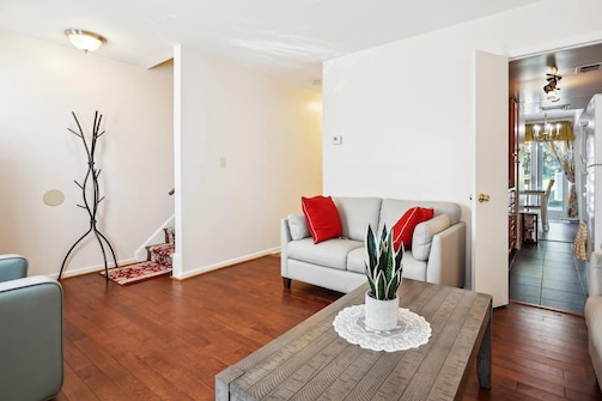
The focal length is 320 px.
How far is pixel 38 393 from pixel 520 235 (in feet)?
17.9

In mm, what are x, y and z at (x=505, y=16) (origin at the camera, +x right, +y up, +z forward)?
(1708, 1540, 2548)

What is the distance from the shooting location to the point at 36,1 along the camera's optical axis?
2.47 meters

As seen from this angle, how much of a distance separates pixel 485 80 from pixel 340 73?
1635mm

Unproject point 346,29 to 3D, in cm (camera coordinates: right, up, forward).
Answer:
(43, 160, 291)

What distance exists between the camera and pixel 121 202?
3.98m

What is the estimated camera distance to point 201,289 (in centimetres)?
319

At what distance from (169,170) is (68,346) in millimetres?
2630

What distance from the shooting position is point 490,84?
2.46m

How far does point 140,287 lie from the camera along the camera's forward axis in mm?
3244

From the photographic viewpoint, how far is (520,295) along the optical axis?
292 cm

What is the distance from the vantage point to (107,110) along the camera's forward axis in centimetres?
378

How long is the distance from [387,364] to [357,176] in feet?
8.64

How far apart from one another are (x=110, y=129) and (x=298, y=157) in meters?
2.43

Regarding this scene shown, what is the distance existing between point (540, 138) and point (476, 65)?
19.5 ft

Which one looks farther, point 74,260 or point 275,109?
point 275,109

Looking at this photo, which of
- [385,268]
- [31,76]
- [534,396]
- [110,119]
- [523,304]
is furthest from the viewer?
[110,119]

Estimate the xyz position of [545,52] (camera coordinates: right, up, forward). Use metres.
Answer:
(1.96, 1.19, 2.46)

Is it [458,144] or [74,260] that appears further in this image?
[74,260]

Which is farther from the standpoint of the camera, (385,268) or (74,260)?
(74,260)

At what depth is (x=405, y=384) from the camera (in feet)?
3.38

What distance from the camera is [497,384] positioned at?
169 centimetres

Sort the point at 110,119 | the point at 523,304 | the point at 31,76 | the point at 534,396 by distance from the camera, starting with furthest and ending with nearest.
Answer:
the point at 110,119
the point at 31,76
the point at 523,304
the point at 534,396
